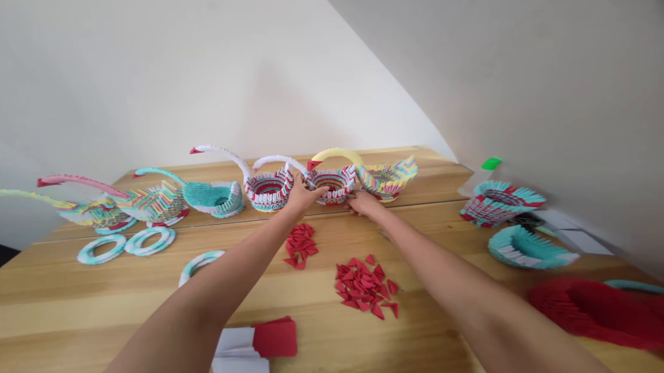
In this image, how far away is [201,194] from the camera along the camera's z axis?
0.421 m

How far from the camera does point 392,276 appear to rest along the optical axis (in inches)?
13.96

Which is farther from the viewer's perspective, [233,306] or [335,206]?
[335,206]

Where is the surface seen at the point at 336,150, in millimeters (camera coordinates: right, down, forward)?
(7, -103, 413)

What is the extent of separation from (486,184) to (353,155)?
284 mm

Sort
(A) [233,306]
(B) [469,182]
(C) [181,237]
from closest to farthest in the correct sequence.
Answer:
1. (A) [233,306]
2. (C) [181,237]
3. (B) [469,182]

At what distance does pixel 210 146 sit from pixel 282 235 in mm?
251

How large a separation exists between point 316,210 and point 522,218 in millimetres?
455

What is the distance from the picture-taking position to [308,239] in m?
0.394

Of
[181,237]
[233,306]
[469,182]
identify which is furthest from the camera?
[469,182]

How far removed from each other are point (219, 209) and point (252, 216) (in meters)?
0.088

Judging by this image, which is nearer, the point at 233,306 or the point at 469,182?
the point at 233,306

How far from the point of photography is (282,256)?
36.8 cm

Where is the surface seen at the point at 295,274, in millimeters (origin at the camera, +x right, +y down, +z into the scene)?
(-69, 217, 342)

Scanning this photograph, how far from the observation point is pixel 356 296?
31.4 centimetres

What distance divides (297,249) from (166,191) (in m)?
0.340

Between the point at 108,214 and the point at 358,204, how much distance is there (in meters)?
0.573

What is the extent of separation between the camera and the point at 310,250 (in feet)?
1.241

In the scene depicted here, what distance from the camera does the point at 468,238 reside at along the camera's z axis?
1.512 feet

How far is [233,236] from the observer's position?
16.19 inches

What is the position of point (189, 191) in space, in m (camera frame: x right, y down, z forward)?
(-0.335, 0.016, 0.389)

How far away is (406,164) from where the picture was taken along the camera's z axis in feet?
1.619
